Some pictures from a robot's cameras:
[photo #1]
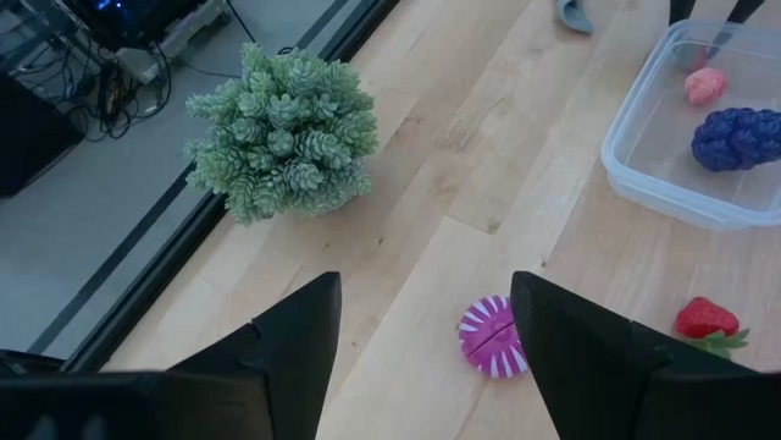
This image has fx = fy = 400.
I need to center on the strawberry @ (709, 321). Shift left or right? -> right
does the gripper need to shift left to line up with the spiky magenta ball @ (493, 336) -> no
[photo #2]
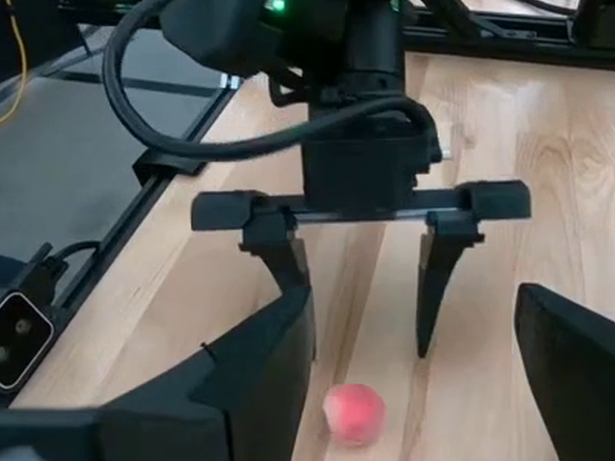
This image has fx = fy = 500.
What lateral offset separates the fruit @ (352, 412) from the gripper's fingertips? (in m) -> left 0.018 metres
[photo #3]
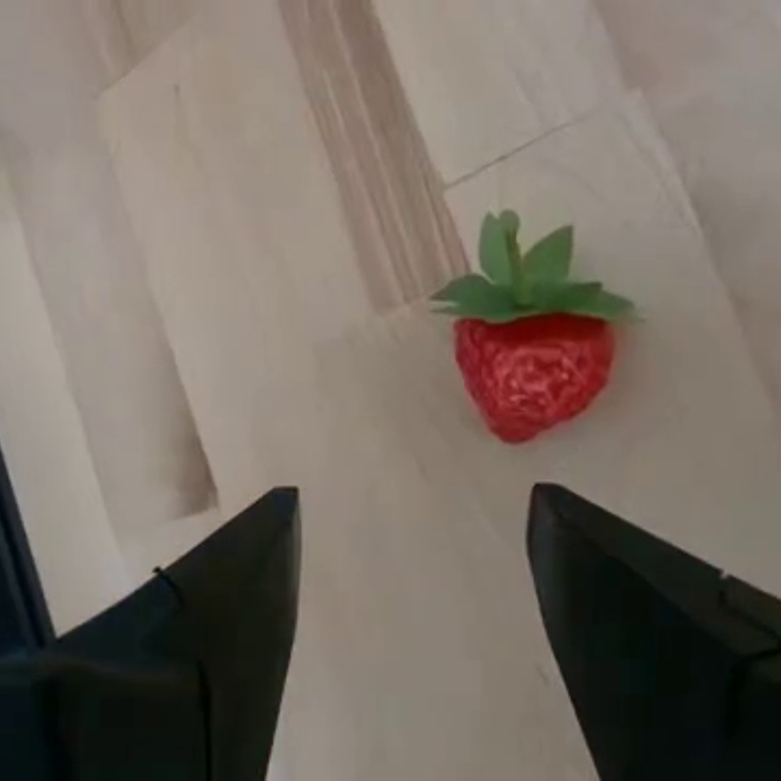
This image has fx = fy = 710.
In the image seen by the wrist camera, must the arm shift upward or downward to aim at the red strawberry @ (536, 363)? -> up
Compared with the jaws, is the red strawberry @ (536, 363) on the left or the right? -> right
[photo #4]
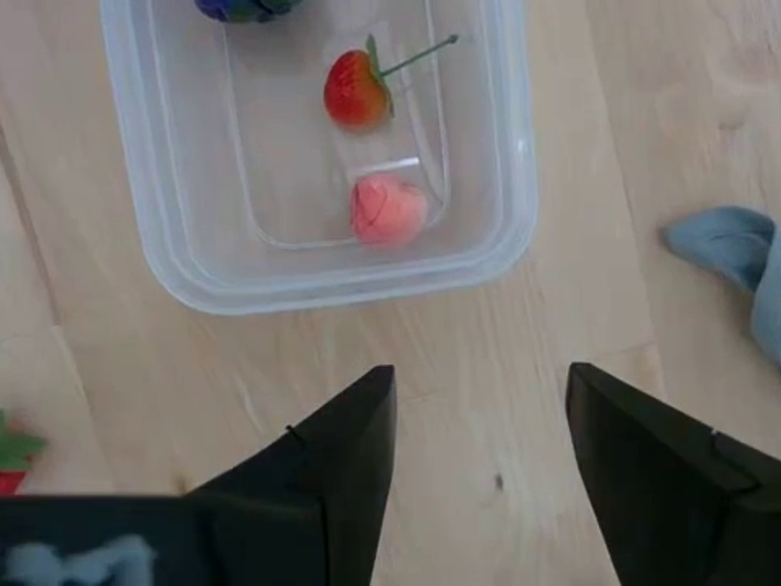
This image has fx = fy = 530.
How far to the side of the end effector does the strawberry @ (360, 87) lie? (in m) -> left 0.036 metres
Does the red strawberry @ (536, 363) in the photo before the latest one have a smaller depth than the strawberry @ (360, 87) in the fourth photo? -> yes
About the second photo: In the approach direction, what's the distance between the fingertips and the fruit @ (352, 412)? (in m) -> roughly 0.104 metres
